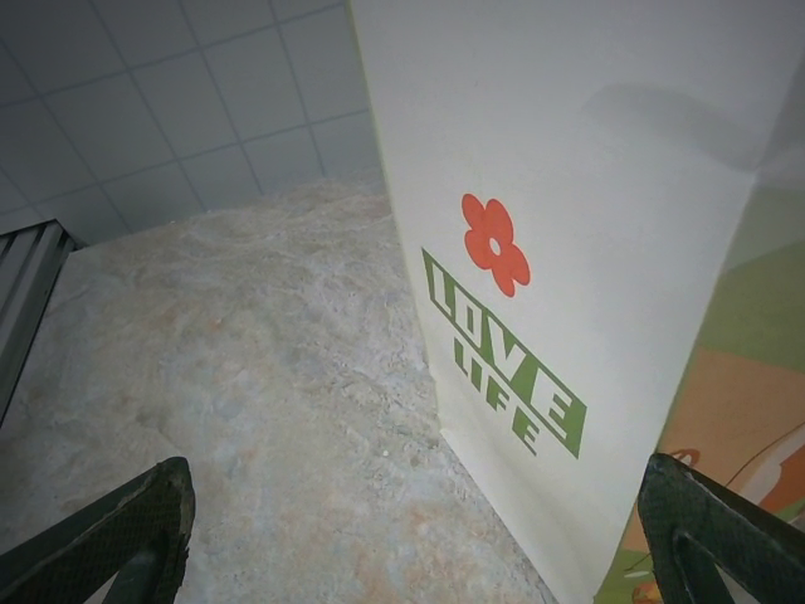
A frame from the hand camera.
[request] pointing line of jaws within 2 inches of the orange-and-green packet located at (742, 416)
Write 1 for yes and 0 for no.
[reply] 0
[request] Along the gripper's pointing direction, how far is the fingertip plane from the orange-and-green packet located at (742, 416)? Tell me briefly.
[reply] Approx. 0.3 inches.
